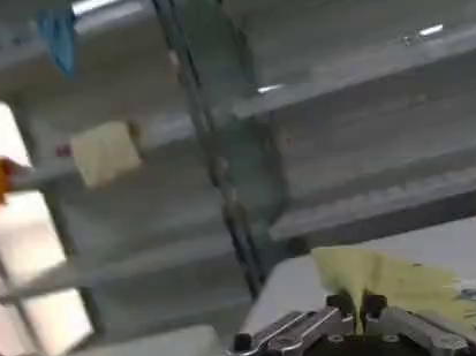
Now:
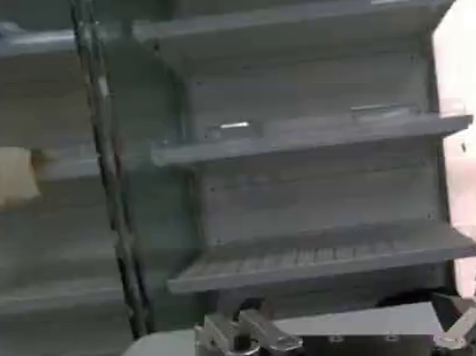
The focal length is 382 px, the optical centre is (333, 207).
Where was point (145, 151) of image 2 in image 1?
[229, 107]
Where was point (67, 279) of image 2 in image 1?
[175, 241]
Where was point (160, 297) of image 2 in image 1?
[265, 245]
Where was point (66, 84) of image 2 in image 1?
[137, 60]
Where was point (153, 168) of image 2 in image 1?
[237, 123]
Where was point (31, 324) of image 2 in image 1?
[149, 287]
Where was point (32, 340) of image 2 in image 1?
[153, 300]
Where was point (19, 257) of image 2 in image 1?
[127, 229]
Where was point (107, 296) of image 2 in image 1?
[219, 250]
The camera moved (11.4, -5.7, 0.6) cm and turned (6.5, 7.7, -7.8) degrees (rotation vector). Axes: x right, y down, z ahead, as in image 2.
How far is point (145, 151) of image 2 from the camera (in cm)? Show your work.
Match in image 1: (229, 107)
Lens distortion: small
With the camera's turn undone = (229, 107) rotated by (-6.5, -7.7, 7.8) degrees = (187, 132)
Shift in x = 187 - 145 = 42 px
Pixels from centre = 187 - 333 = -146 px
Depth = (focal length * move right - pixels from centre * move ahead) / shift = (382 * 11.4 - (-146) * 0.6) / 42 = (4354.8 - (-87.6)) / 42 = 4442.4 / 42 = 105.8 cm
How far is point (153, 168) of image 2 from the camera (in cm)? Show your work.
Match in image 1: (237, 123)
Lens distortion: small
With the camera's turn undone = (237, 123) rotated by (-6.5, -7.7, 7.8) degrees = (193, 149)
Shift in x = 193 - 153 = 40 px
Pixels from centre = 193 - 333 = -140 px
Depth = (focal length * move right - pixels from centre * move ahead) / shift = (382 * 11.4 - (-140) * 0.6) / 40 = (4354.8 - (-84)) / 40 = 4438.8 / 40 = 111.0 cm
